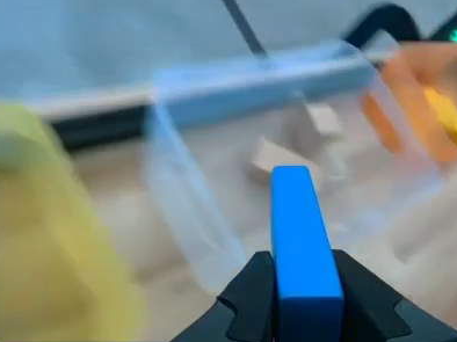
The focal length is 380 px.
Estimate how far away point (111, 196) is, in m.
0.244
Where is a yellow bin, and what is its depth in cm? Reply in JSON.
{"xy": [4, 215], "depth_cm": 21.0}
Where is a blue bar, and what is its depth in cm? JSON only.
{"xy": [302, 261], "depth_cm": 9.0}
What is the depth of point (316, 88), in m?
0.348
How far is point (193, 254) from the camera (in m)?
0.249
